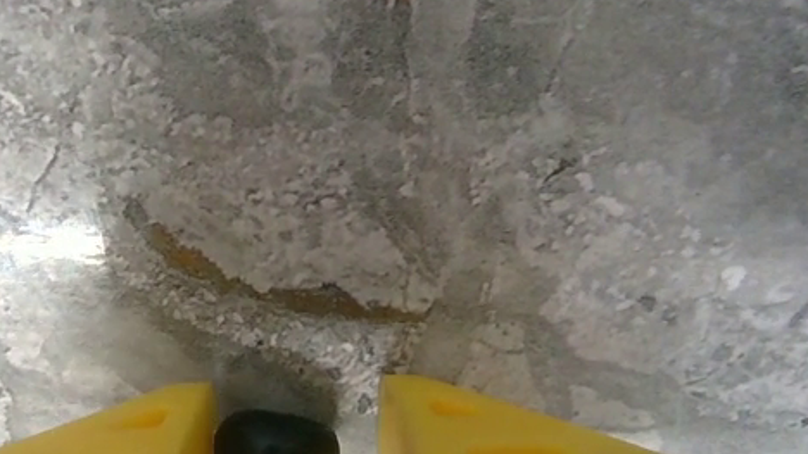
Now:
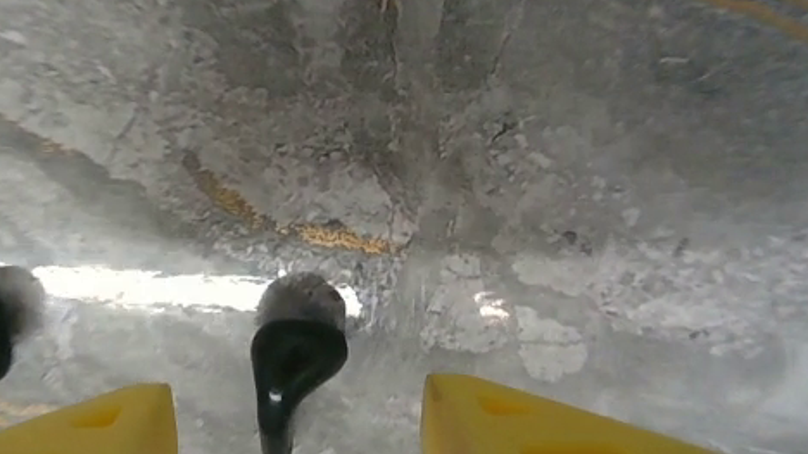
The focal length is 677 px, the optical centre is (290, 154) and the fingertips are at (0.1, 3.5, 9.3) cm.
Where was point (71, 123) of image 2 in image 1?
out of view
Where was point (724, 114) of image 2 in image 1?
out of view
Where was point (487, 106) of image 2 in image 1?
[539, 135]
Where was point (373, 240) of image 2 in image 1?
[382, 308]
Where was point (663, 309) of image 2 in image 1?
[769, 390]
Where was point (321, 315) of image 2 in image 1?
[316, 395]
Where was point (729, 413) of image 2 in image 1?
out of view
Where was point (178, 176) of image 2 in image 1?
[120, 231]
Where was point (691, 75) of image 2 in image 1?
out of view
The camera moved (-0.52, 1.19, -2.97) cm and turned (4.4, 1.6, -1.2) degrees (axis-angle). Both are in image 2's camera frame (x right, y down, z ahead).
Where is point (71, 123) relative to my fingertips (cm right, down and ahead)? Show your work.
Match in image 1: out of view, so can't triangulate
Depth by eye ≈ 11.0 cm
Right of the camera = (x - centre x) * depth / focal length = (71 - 290) * 11.0 / 677 = -3.6 cm
Down from the camera = (y - centre y) * depth / focal length = (123 - 154) * 11.0 / 677 = -0.5 cm
From the fingertips = (right, down, depth) - fingertips = (-3.6, -0.5, 11.0) - (0.1, 3.5, 9.3) = (-3.7, -4.0, 1.7) cm
Between the fingers? no
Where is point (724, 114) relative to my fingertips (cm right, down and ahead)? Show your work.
Match in image 1: out of view, so can't triangulate
Depth by eye ≈ 10.4 cm
Right of the camera = (x - centre x) * depth / focal length = (724 - 290) * 10.4 / 677 = 6.7 cm
Down from the camera = (y - centre y) * depth / focal length = (114 - 154) * 10.4 / 677 = -0.6 cm
From the fingertips = (right, down, depth) - fingertips = (6.7, -0.6, 10.4) - (0.1, 3.5, 9.3) = (6.6, -4.1, 1.1) cm
Between the fingers? no
